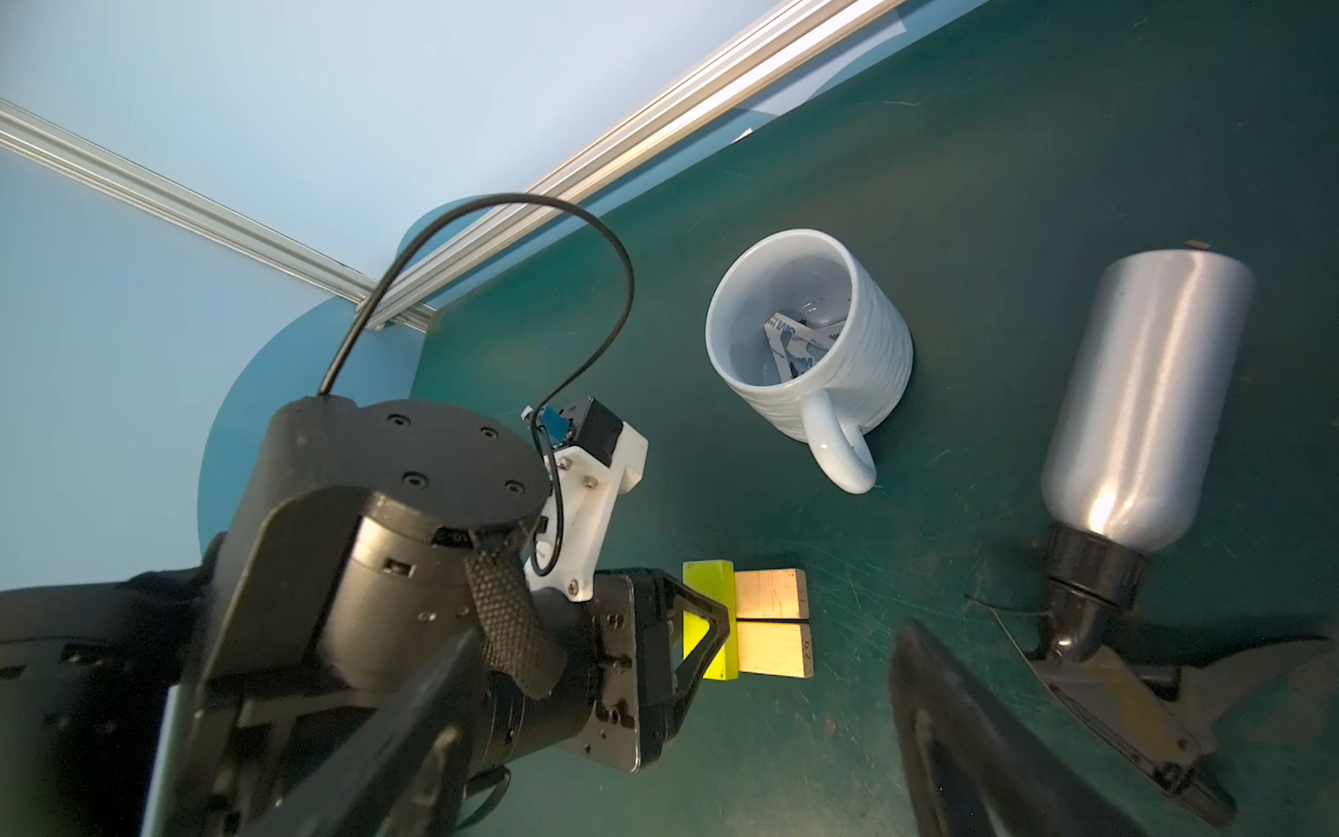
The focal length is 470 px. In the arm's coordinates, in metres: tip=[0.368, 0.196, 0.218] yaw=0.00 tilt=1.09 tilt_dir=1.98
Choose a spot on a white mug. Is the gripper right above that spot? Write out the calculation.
White mug: pixel (810, 341)
Going straight down, the gripper lands at: (914, 645)
Error right in the picture ≈ -0.022 m
Error up in the picture ≈ 0.170 m
Picture right, in the arm's axes = (cos(yaw), sin(yaw)) = (cos(0.00), sin(0.00)) = (1.000, 0.000)
Picture up, in the arm's axes = (-sin(yaw), cos(yaw)) = (0.000, 1.000)
Move = error right · picture right + error up · picture up = -0.022 · (1.000, 0.000) + 0.170 · (0.000, 1.000) = (-0.022, 0.170) m
Target = tip + move = (0.368, 0.196) + (-0.022, 0.170) = (0.346, 0.366) m
Length of the move = √((-0.022)² + 0.170²) = 0.171 m
Lined up (within 0.02 m)? 0.171 ≥ 0.02, so no
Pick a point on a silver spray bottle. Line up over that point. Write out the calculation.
Silver spray bottle: pixel (1144, 406)
Going straight down, the gripper lands at: (914, 645)
Error right in the picture ≈ 0.111 m
Error up in the picture ≈ 0.076 m
Picture right, in the arm's axes = (cos(yaw), sin(yaw)) = (cos(0.00), sin(0.00)) = (1.000, 0.000)
Picture up, in the arm's axes = (-sin(yaw), cos(yaw)) = (0.000, 1.000)
Move = error right · picture right + error up · picture up = 0.111 · (1.000, 0.000) + 0.076 · (0.000, 1.000) = (0.111, 0.076) m
Target = tip + move = (0.368, 0.196) + (0.111, 0.076) = (0.479, 0.272) m
Length of the move = √(0.111² + 0.076²) = 0.135 m
Lined up before the move (within 0.02 m)? 0.135 ≥ 0.02, so no
